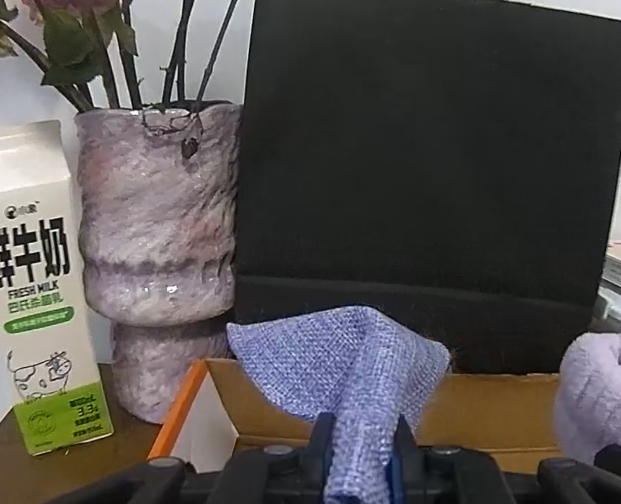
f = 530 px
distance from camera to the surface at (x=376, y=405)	13 cm.
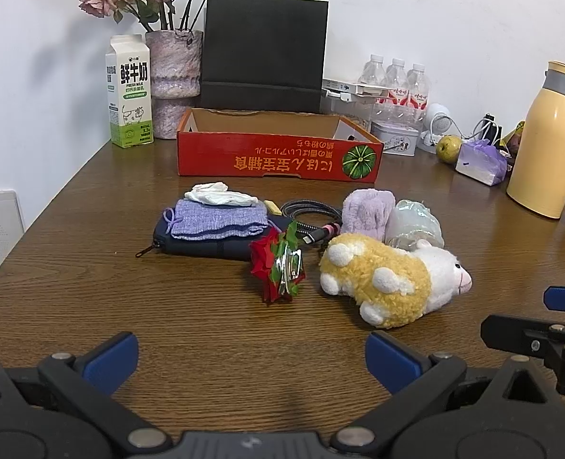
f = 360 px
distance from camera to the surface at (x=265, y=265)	28 cm.
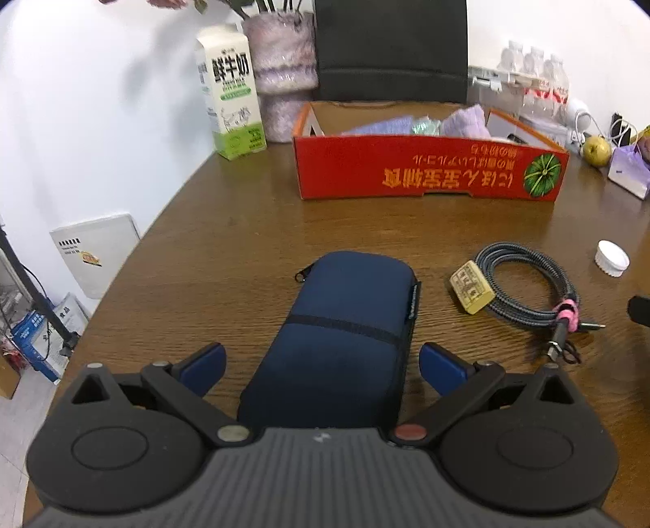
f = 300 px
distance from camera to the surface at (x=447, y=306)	19 cm.
